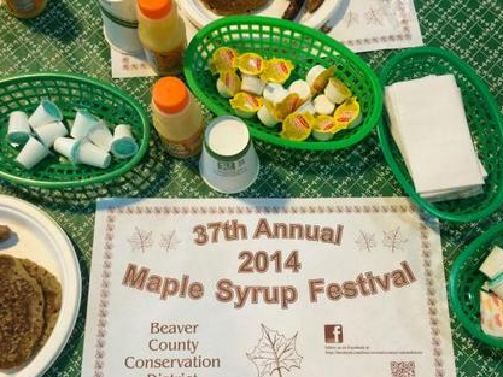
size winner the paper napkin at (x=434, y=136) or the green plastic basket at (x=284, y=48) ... the green plastic basket
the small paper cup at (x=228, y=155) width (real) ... 6.7 cm
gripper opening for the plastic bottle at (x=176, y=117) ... 5.6 cm
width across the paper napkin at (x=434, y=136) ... 9.0 cm
